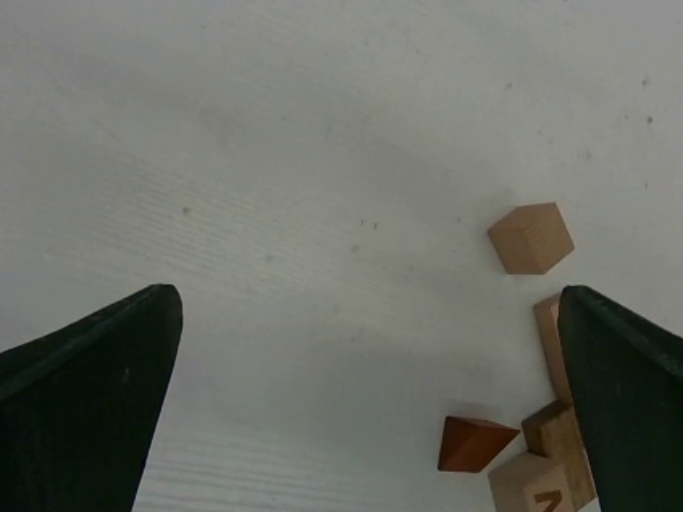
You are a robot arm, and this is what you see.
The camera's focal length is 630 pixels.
(1) How far into the scene is the lettered cube at <541, 495>, counting from the camera? (Unit: millimeters) Answer in JSON.
Solution: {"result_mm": 328}
(2) How far into the scene is the reddish block at <473, 444>, counting from the camera? (Unit: millimeters) Answer in JSON.
Solution: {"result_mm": 326}
(3) How far into the scene is the plain cube at <530, 238>, counting from the camera? (Unit: millimeters) Answer in JSON.
Solution: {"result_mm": 332}
(4) How far into the scene is the spot at pixel <603, 49>, counting from the camera? (Unit: millimeters) Answer in JSON.
Solution: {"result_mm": 401}
(5) How far into the scene is the spot at pixel <493, 86>, counting from the camera? (Unit: millimeters) Answer in JSON.
Solution: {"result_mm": 359}
(6) How far into the scene is the spot at pixel <641, 322>, counting from the camera? (Unit: millimeters) Answer in JSON.
Solution: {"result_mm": 111}
